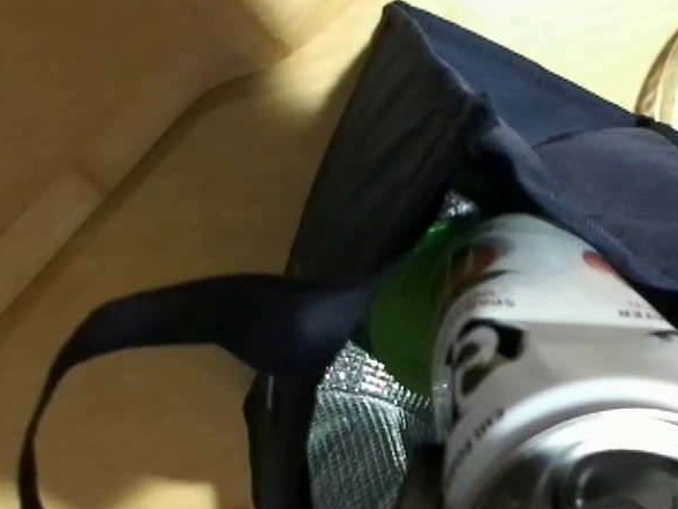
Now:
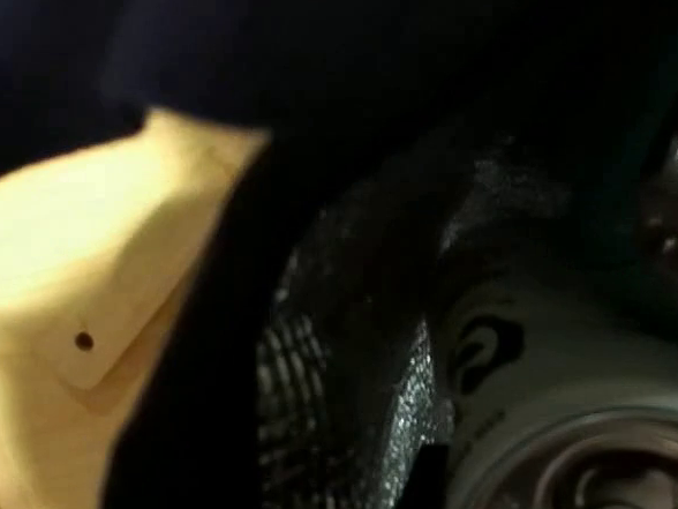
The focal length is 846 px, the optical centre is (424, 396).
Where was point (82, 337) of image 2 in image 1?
out of view
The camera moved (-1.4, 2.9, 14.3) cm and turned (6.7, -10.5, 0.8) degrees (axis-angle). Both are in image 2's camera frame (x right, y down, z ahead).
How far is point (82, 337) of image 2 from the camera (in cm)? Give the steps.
Same point in image 1: out of view, so can't triangulate
Estimated depth ≈ 35.0 cm
